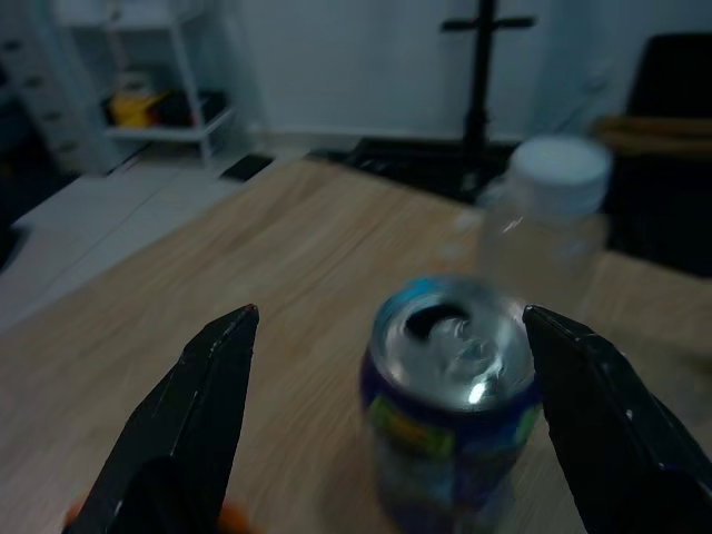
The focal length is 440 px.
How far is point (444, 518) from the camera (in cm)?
15.3
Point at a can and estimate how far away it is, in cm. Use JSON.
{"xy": [451, 399], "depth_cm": 12.1}
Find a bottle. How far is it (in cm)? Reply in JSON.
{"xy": [542, 236], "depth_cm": 17.5}
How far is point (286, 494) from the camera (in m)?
0.20
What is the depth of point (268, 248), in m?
0.34
